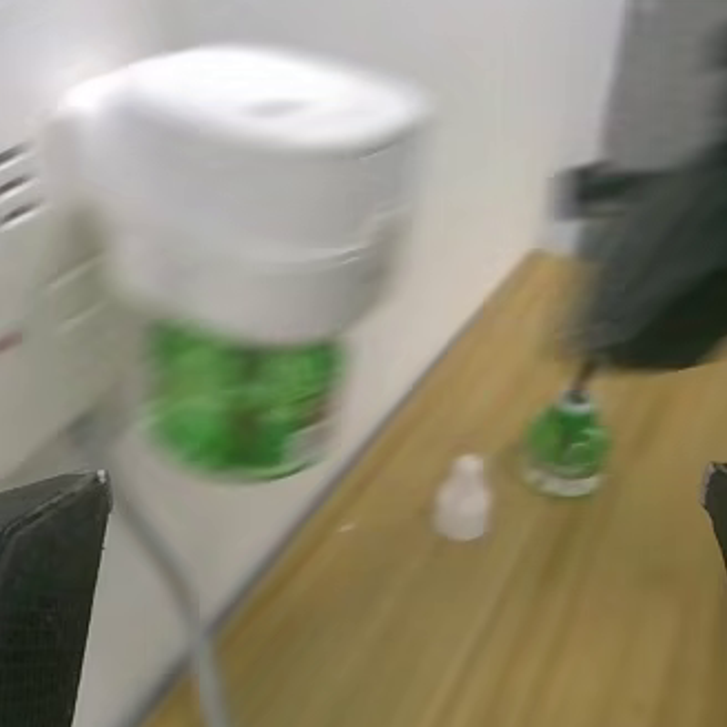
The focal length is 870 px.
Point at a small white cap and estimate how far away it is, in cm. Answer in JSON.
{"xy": [462, 504], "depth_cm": 41.3}
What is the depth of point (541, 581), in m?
0.397
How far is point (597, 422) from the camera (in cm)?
44.0
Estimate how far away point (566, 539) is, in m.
0.419
